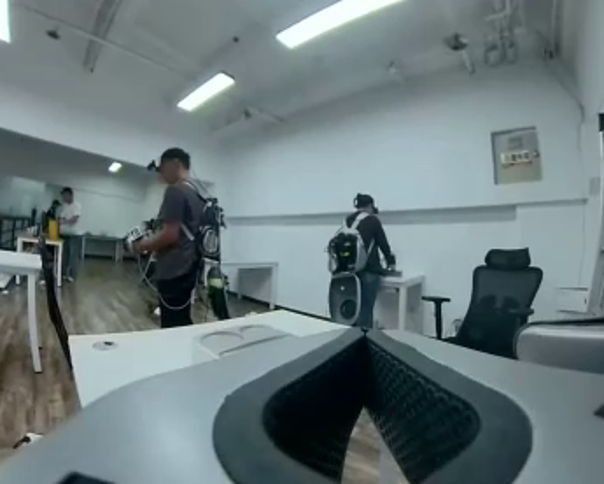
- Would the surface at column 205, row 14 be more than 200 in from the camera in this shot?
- No
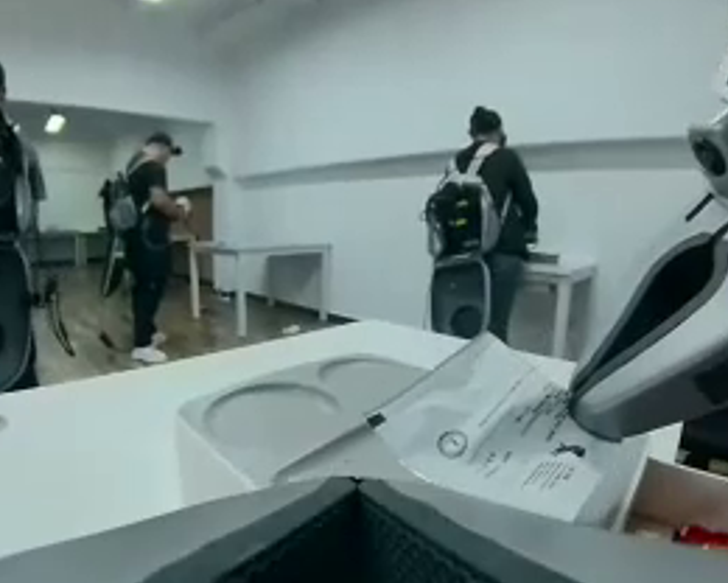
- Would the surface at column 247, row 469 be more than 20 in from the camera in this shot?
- No
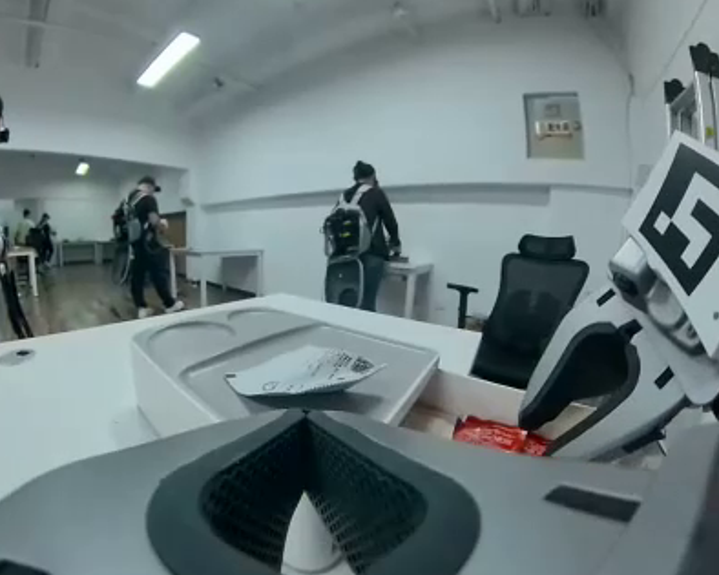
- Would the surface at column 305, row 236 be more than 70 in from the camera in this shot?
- Yes
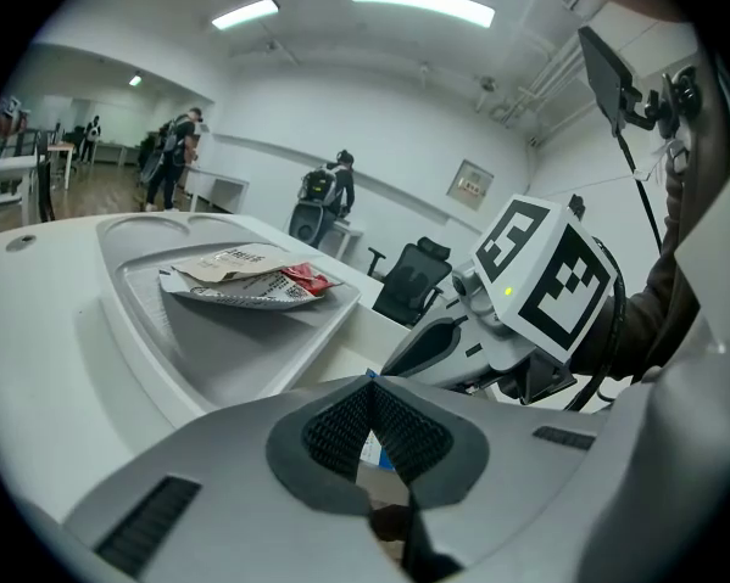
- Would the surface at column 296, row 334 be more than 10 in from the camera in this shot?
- No
